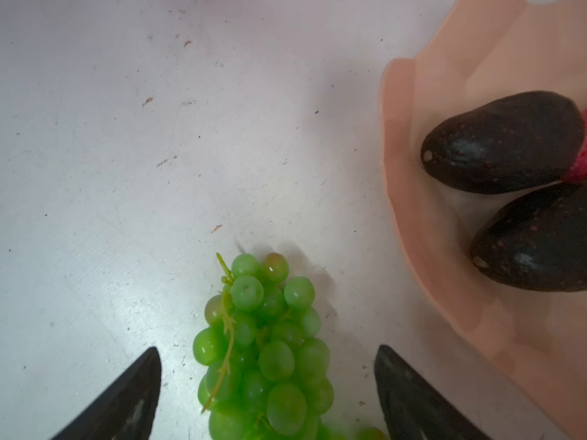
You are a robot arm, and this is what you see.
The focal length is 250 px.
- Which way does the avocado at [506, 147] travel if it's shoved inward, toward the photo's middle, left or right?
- Left.
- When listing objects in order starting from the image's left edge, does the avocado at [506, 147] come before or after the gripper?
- After.
